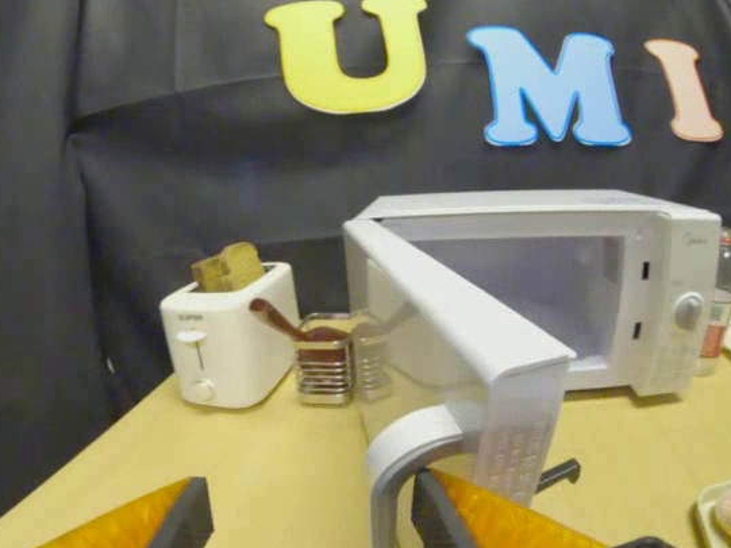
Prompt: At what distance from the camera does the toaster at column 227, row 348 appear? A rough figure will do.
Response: About 21 inches.

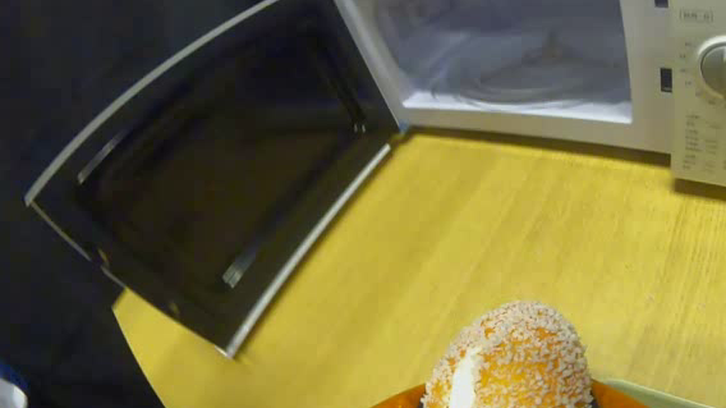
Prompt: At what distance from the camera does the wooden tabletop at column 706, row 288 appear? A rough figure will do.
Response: About 8 inches.

